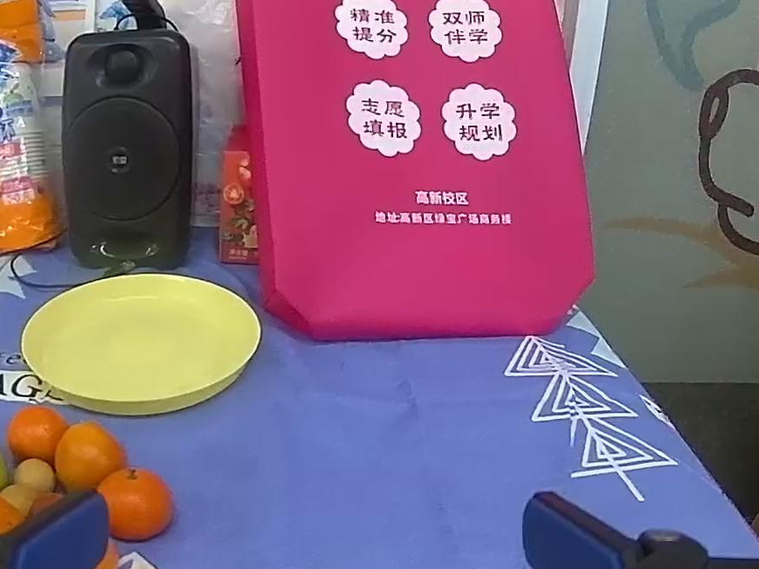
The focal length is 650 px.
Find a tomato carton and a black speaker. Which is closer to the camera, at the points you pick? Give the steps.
Tomato carton: pixel (235, 184), depth ≈ 60.4 cm
Black speaker: pixel (128, 89), depth ≈ 54.9 cm
Compare the depths: 54.9 < 60.4
Closer to the camera: black speaker
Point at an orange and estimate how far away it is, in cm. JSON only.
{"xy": [138, 499], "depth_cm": 31.5}
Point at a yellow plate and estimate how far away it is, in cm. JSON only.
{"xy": [138, 341], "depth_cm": 50.2}
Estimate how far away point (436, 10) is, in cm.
55.3
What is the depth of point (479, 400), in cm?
46.3
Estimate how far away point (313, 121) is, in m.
0.520
